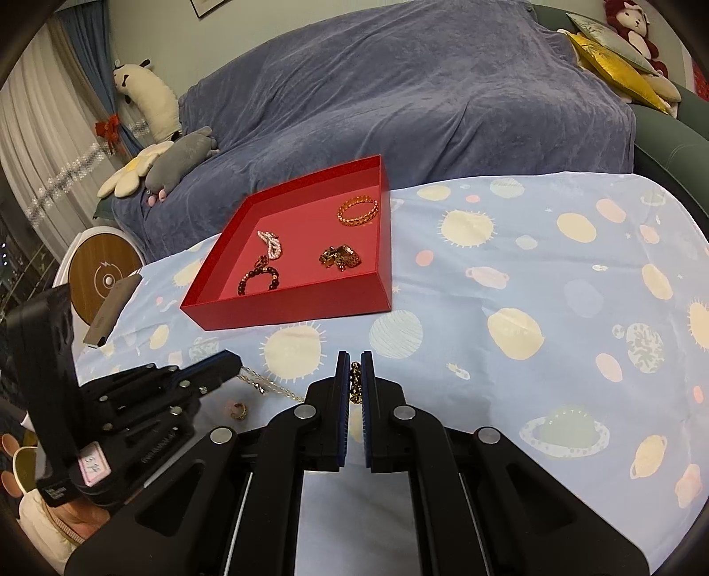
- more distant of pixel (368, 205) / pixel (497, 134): pixel (497, 134)
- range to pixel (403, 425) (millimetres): 73
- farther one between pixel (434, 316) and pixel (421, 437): pixel (434, 316)
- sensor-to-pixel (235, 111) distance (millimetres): 1123
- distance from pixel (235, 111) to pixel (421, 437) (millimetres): 1579
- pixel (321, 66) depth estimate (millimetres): 871
